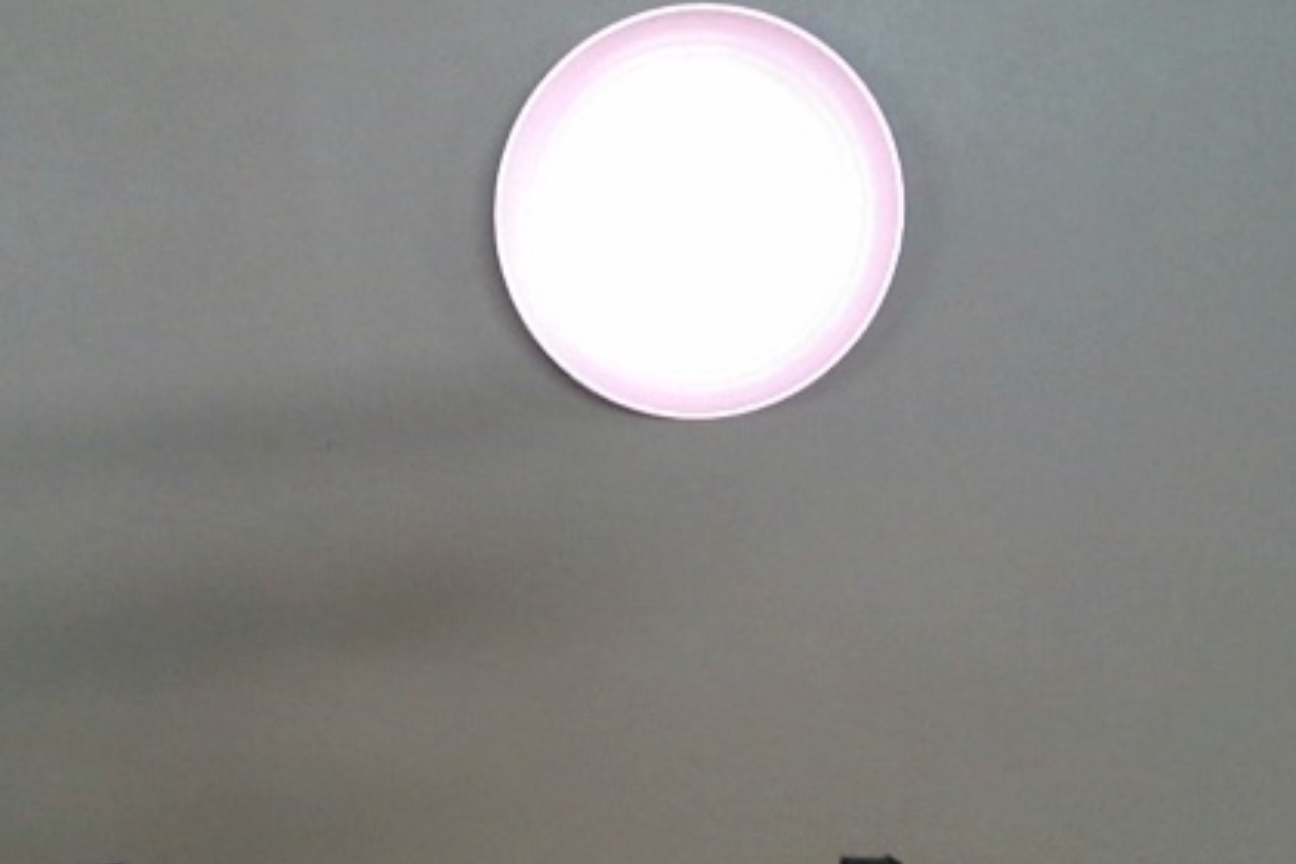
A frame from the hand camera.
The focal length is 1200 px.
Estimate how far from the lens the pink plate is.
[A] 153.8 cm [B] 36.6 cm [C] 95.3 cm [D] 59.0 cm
[D] 59.0 cm
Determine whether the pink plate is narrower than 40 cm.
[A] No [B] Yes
[B] Yes
